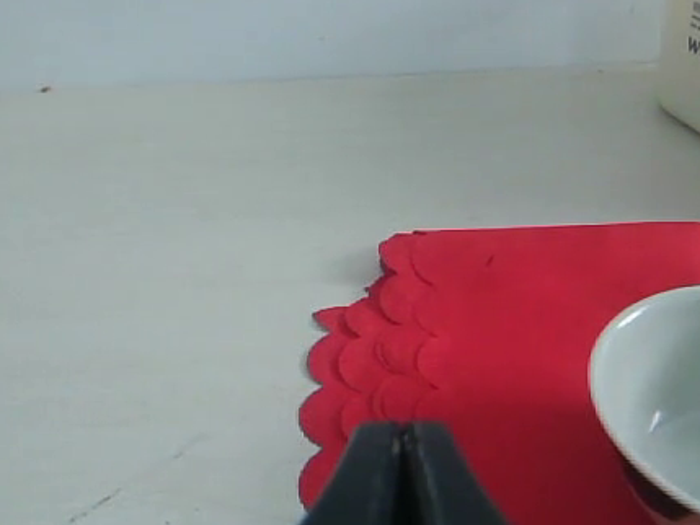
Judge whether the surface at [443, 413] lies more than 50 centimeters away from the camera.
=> No
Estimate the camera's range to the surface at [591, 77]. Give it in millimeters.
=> About 645 millimeters
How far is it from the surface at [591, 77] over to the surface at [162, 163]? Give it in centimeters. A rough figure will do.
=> About 34 centimeters
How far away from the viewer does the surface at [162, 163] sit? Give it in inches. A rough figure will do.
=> About 22 inches
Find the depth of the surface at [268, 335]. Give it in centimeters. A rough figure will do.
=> About 41 centimeters
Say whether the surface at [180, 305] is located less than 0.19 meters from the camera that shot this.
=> No
